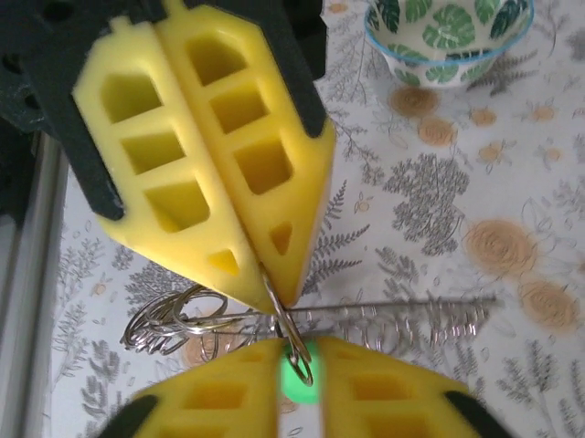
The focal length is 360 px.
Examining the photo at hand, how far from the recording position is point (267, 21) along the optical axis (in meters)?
0.073

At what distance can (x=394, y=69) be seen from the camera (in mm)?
284

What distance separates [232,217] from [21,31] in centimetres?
6.0

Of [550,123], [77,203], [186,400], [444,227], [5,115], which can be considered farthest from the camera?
[77,203]

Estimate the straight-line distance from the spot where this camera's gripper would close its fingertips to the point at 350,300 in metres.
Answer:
0.137

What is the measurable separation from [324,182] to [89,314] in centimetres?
24.6

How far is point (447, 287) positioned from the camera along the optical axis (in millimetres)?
219

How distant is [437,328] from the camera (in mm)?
207

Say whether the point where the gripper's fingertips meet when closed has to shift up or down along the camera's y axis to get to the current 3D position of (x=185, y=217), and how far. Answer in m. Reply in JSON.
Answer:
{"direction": "up", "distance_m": 0.036}

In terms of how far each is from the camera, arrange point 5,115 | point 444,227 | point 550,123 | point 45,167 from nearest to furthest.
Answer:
point 5,115 < point 444,227 < point 550,123 < point 45,167

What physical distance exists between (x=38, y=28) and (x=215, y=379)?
0.268 ft

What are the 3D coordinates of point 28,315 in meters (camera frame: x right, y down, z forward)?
(-0.200, 0.073, 0.265)

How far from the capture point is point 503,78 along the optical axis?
0.989 feet

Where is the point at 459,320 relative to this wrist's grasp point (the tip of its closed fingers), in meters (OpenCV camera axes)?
(0.095, 0.024, 0.114)

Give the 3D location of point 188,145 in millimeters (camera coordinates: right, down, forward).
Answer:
(-21, -14, 70)

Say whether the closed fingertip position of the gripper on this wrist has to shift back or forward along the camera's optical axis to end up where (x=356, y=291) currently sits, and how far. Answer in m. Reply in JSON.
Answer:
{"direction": "forward", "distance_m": 0.135}

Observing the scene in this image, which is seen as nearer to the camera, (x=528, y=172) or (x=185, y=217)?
(x=185, y=217)

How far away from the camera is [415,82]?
28.2 cm

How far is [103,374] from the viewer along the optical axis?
8.97 inches

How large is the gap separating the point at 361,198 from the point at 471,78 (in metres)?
0.127

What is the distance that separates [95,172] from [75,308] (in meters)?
0.236

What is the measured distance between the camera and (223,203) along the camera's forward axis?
0.231 ft

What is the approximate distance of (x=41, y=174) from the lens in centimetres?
33.7

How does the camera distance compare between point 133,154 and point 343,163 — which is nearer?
point 133,154

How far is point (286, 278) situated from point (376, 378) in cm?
2.7

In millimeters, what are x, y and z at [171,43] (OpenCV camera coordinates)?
(-25, -35, 71)

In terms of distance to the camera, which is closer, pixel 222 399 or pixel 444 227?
pixel 222 399
